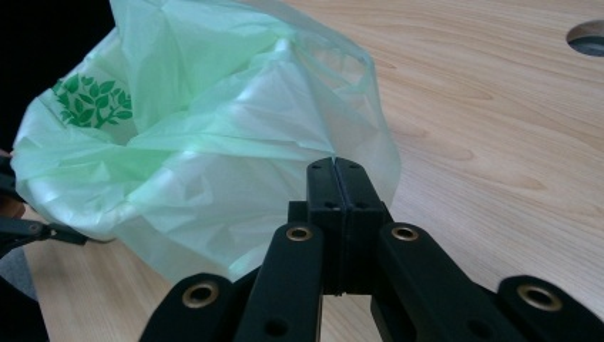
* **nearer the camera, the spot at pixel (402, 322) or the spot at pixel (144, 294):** The spot at pixel (402, 322).
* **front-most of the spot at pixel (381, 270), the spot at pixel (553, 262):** The spot at pixel (381, 270).
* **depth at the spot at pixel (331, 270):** 0.081 m.
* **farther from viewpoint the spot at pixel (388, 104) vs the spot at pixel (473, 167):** The spot at pixel (388, 104).
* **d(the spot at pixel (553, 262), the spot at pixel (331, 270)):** 0.191 m.
